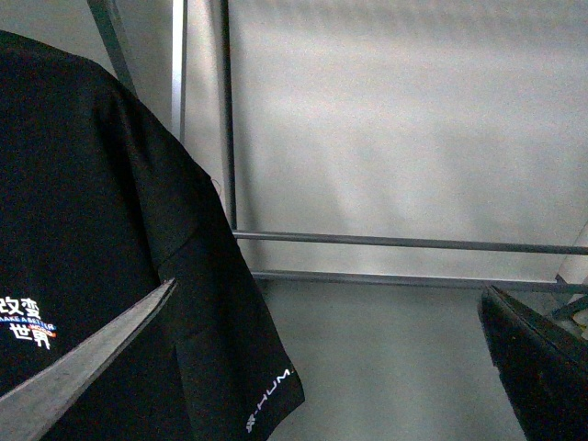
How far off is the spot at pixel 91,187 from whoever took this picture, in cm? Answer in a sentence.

Along the camera's viewing axis, the spot at pixel 91,187 is 25.1 cm out.

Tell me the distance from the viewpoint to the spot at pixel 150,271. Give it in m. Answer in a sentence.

The spot at pixel 150,271 is at a depth of 0.277 m.

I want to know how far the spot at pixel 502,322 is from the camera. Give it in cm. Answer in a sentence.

From the lens, the spot at pixel 502,322 is about 8.8 cm away.

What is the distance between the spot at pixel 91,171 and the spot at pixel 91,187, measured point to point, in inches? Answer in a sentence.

Measured point to point, the spot at pixel 91,171 and the spot at pixel 91,187 are 0.5 in apart.

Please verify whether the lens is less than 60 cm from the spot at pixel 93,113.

Yes.

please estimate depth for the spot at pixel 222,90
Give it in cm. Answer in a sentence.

From the lens, the spot at pixel 222,90 is about 120.2 cm away.

